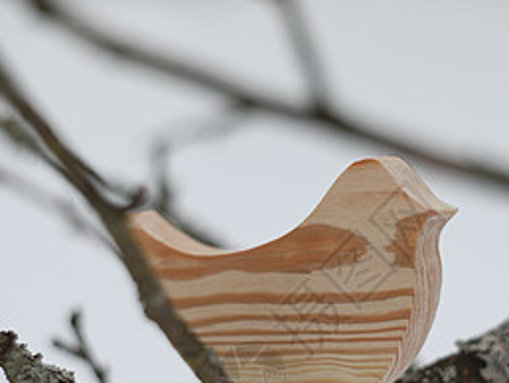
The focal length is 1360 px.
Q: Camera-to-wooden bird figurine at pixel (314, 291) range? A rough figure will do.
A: 44 centimetres.
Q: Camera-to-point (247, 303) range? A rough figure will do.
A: 44 centimetres.
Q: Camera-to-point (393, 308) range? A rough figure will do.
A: 43 centimetres.
